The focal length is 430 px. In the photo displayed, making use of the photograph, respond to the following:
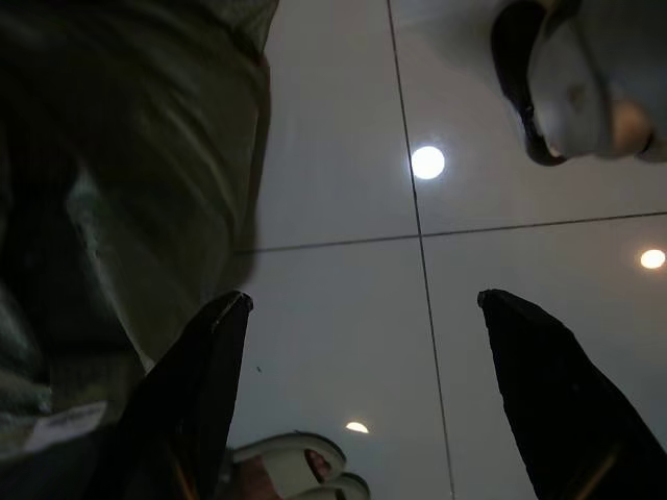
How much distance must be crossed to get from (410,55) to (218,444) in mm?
568

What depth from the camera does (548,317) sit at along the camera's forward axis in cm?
9.0

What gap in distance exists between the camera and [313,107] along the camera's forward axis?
612mm

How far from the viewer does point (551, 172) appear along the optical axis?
1.878 ft

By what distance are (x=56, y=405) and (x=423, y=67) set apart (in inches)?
21.91

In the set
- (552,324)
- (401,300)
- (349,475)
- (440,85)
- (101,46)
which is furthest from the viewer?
(349,475)

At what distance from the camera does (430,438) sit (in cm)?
80.6

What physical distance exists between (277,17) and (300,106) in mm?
121

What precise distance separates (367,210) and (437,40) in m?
0.253

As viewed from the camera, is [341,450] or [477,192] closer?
[477,192]

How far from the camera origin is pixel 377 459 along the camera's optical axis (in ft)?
2.794

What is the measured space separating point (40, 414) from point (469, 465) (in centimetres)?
73.5

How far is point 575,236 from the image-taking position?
1.960 ft

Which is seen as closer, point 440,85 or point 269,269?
point 440,85

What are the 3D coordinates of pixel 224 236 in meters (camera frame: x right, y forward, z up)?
(-0.160, 0.612, 0.014)

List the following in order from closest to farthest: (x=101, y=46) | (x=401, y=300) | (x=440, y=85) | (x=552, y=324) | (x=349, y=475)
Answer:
(x=552, y=324), (x=101, y=46), (x=440, y=85), (x=401, y=300), (x=349, y=475)

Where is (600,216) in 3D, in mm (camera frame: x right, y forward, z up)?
(368, 579, 42)

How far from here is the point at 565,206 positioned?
0.584m

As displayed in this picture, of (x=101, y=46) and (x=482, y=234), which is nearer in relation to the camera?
(x=101, y=46)

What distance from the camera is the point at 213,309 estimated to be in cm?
9.5

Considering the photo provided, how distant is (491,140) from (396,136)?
0.423 feet

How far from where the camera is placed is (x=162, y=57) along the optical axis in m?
0.490

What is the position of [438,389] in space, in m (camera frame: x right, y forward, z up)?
(0.187, 0.760, -0.259)
